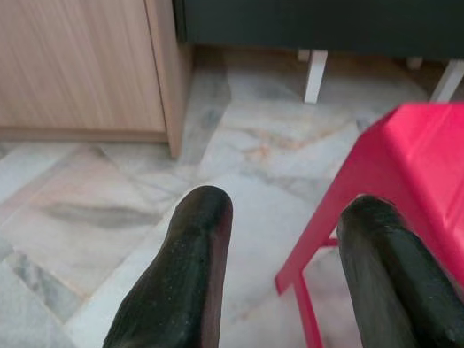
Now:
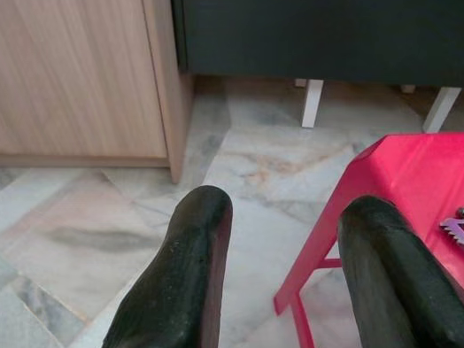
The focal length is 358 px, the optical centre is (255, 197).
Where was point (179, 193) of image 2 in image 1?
[178, 168]
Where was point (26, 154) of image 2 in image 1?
[18, 127]
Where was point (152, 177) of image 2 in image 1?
[150, 152]
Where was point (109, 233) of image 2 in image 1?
[106, 209]
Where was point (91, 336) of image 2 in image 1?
[89, 312]
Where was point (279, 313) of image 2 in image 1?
[281, 293]
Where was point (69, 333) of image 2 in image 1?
[67, 309]
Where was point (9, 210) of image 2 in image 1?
[3, 184]
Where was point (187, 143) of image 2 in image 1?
[186, 117]
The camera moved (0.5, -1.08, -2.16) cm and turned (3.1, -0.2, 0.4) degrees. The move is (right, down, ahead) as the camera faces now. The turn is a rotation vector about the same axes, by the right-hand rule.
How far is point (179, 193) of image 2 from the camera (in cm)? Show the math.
Same point in image 1: (178, 168)
Lens distortion: small
With the camera's turn undone = (178, 168) rotated by (-3.1, 0.2, -0.4) degrees = (179, 188)
Disparity in y = 188 - 193 = -5 px, too small to triangulate
Depth by eye ≈ 89.2 cm
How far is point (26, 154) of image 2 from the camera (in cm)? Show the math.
Same point in image 1: (18, 127)
Lens distortion: small
With the camera's turn undone = (18, 127) rotated by (-3.1, 0.2, -0.4) degrees = (21, 149)
Disparity in x = 21 - 26 = -5 px, too small to triangulate
Depth by eye ≈ 82.7 cm
